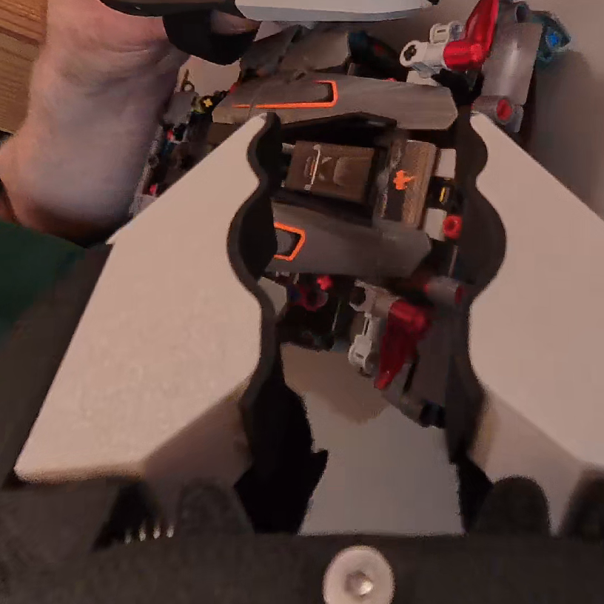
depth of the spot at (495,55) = 0.15 m
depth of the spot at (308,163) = 0.17 m
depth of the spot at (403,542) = 0.06 m
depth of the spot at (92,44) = 0.25 m
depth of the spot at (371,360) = 0.17 m
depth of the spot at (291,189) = 0.18 m
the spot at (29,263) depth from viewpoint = 0.36 m
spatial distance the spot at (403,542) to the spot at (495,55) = 0.13 m
